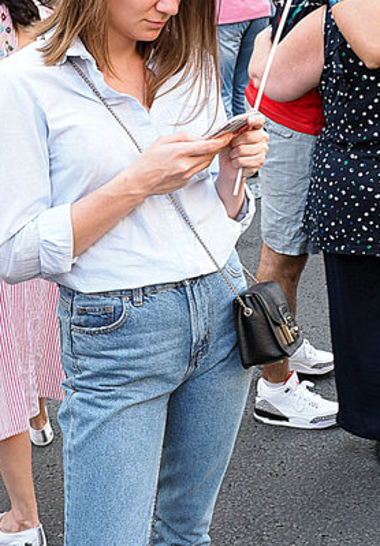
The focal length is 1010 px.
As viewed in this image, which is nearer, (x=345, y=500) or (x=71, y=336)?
(x=71, y=336)

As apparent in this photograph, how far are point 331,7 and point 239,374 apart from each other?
49.4 inches

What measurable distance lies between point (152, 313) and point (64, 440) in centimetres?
32

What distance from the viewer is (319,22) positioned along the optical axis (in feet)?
9.58

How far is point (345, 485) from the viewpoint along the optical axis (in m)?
3.33

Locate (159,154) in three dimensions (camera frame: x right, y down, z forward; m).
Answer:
(-0.06, -0.21, 1.81)

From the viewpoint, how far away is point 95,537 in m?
1.92

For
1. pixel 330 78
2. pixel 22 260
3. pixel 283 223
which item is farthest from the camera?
pixel 283 223

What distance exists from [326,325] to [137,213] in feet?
9.05

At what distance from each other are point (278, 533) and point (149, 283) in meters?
1.44

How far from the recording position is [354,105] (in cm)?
291

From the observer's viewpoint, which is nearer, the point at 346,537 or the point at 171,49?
the point at 171,49

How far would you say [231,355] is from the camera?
2046 mm

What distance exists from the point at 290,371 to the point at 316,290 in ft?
4.35

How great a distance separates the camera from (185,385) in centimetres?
203

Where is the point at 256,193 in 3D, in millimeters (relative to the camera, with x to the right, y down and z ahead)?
(433, -523, 6606)

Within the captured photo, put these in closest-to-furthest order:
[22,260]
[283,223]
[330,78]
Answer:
[22,260]
[330,78]
[283,223]

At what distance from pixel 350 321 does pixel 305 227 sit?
331mm

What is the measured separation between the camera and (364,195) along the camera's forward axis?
9.72 feet

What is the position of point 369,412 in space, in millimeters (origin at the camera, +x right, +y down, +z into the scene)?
(584, 455, 3313)

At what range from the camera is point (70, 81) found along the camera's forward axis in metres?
1.90

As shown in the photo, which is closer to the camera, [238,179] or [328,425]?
[238,179]

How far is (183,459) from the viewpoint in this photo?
2083 mm
